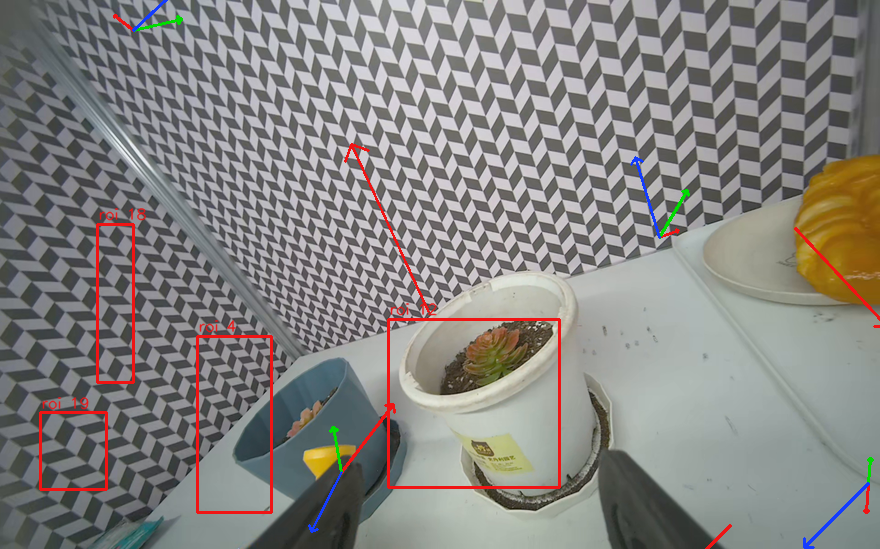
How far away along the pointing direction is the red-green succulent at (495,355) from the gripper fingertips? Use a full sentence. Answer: In the pointing direction, the distance still to close between the jaws and the red-green succulent at (495,355) is 16.5 centimetres.
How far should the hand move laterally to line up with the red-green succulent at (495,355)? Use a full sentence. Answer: Lining my fingers up with the red-green succulent at (495,355) takes a sideways move of 3.3 centimetres to the right.
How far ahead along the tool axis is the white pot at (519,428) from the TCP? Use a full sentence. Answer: In the gripper's forward direction, the gap from the tips to the white pot at (519,428) measures 9.9 centimetres.
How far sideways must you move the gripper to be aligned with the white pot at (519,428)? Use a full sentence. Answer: The off-center distance of the white pot at (519,428) from the gripper centerline is 4.4 centimetres to the right.
